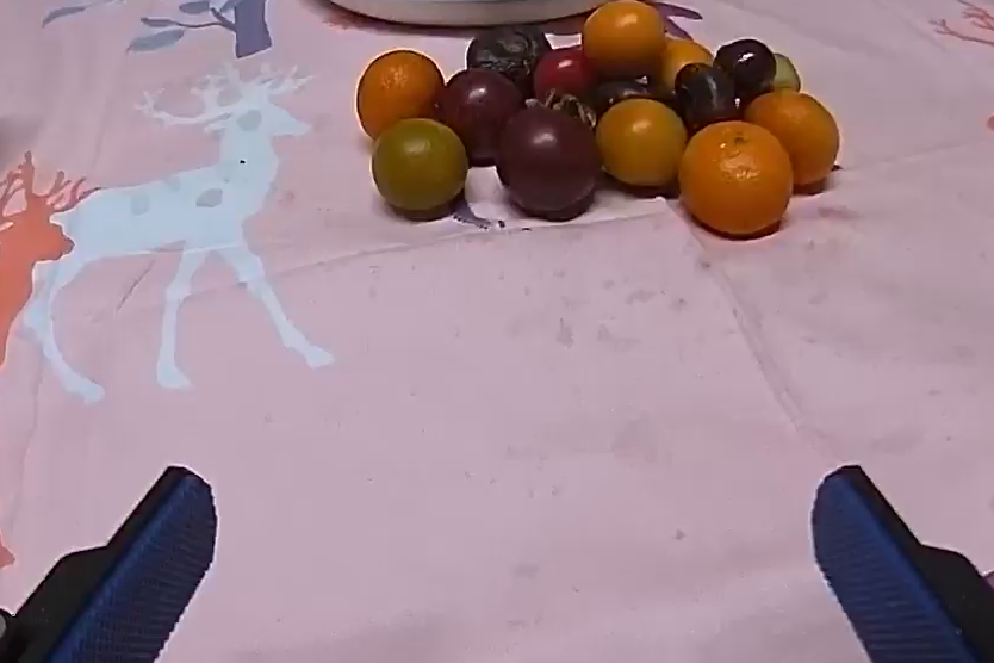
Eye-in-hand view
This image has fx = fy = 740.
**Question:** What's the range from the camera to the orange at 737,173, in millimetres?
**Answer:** Roughly 266 millimetres from the viewpoint.

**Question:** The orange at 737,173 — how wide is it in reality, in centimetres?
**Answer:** Looks like 4.5 centimetres.

